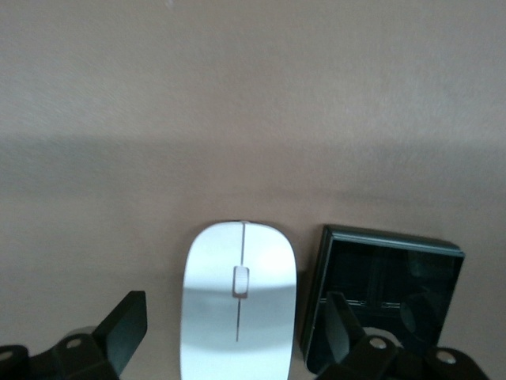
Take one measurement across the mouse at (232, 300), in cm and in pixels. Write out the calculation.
True size: about 5.6 cm
Edges: (183, 300), (295, 300)
Apparent size = 295 - 183 = 112 px
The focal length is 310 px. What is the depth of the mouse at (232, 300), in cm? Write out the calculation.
Depth = focal length * true size / apparent size = 310 * 5.6 / 112 = 15.5 cm
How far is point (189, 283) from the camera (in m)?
0.15
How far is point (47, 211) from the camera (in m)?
0.16
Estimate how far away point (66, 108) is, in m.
0.15
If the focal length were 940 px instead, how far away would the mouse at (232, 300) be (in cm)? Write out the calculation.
Depth = focal length * true size / apparent size = 940 * 5.6 / 112 = 47.0 cm
